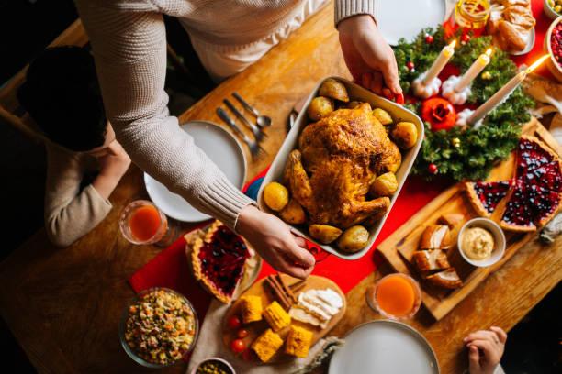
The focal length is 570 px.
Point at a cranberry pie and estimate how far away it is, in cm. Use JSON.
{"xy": [523, 189], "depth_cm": 140.7}
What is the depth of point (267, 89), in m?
1.484
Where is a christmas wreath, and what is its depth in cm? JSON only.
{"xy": [458, 139], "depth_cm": 138.6}
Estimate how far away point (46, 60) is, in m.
1.231
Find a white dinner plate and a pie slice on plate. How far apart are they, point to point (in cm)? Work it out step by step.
White dinner plate: pixel (217, 154), depth ≈ 143.5 cm
Pie slice on plate: pixel (219, 260), depth ≈ 137.5 cm
Offset in the image plane ≈ 25.9 cm
Depth offset = 143.5 − 137.5 = 6.0 cm
Distance = √(offset in the image plane² + depth offset²) = √(25.9² + 6.0²) = 26.6 cm
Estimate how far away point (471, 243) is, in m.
1.358
